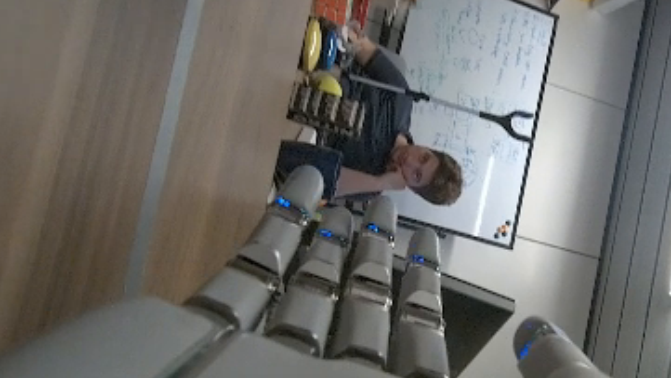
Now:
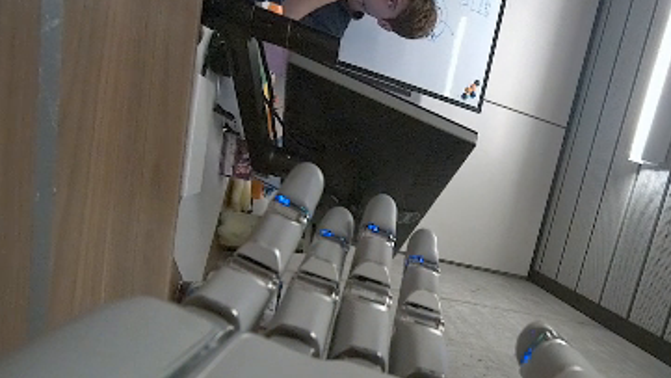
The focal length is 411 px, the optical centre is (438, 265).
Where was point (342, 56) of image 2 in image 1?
hidden
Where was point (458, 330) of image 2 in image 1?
out of view
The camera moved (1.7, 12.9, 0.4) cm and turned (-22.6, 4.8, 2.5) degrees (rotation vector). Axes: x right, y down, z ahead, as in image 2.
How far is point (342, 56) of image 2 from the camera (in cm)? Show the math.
In image 1: hidden, so can't triangulate
Depth ≈ 183.0 cm
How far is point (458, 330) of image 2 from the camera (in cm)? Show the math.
In image 1: out of view, so can't triangulate
Depth ≈ 133.6 cm
